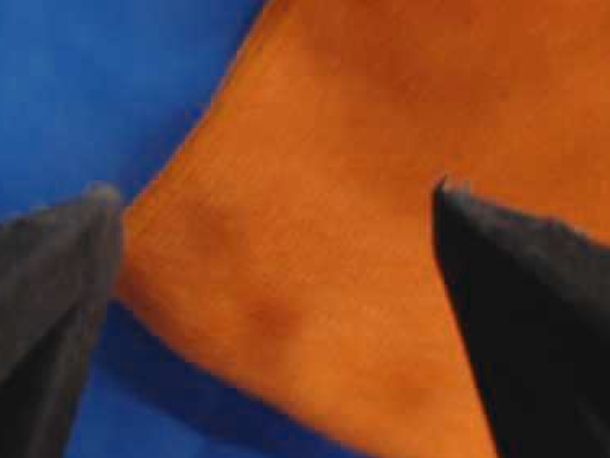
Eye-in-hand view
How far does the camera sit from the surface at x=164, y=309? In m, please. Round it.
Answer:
0.22
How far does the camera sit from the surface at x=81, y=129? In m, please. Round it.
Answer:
0.25
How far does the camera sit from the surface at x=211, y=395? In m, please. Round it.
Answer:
0.22
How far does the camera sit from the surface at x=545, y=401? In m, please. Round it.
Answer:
0.12
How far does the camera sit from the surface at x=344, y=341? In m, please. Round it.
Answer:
0.23
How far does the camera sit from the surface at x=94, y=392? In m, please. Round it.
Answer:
0.22
